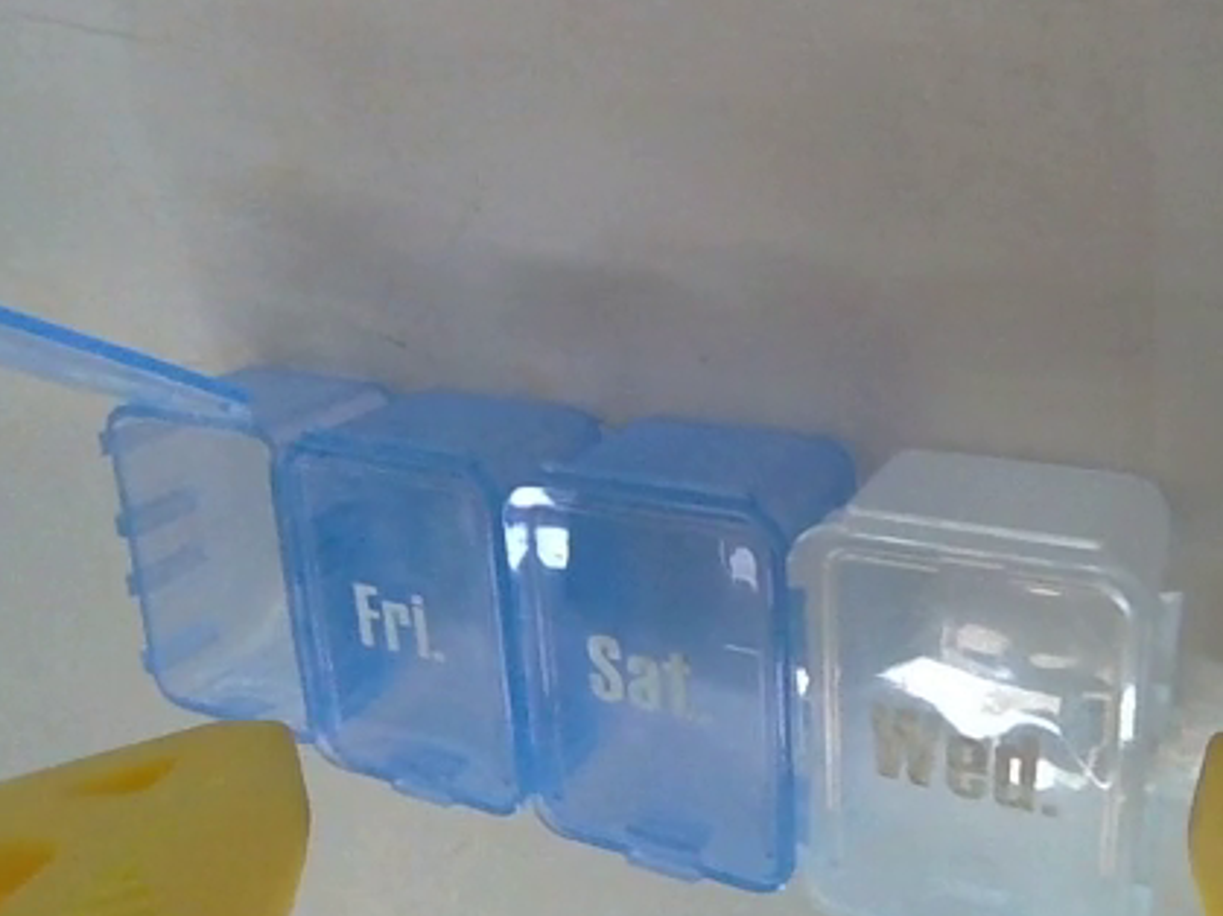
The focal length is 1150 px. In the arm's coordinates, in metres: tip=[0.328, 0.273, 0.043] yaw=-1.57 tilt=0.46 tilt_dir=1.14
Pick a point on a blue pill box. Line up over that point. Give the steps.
Blue pill box: pixel (652, 544)
Going straight down, the gripper lands at: (787, 727)
Gap right in the image ~ -0.013 m
Gap up in the image ~ 0.015 m
Image right, in the arm's axes = (cos(yaw), sin(yaw)) = (cos(-1.57), sin(-1.57)) = (0.001, -1.000)
Image up, in the arm's axes = (-sin(yaw), cos(yaw)) = (1.000, 0.001)
Move = gap right * image right + gap up * image up = -0.013 * (0.001, -1.000) + 0.015 * (1.000, 0.001) = (0.015, 0.013) m
New position = tip + move = (0.328, 0.273) + (0.015, 0.013) = (0.343, 0.286) m
Distance to move = sqrt(0.015**2 + 0.013**2) = 0.01985 m
Lined up before the move (within 0.02 m)? 0.01985 < 0.02, so yes
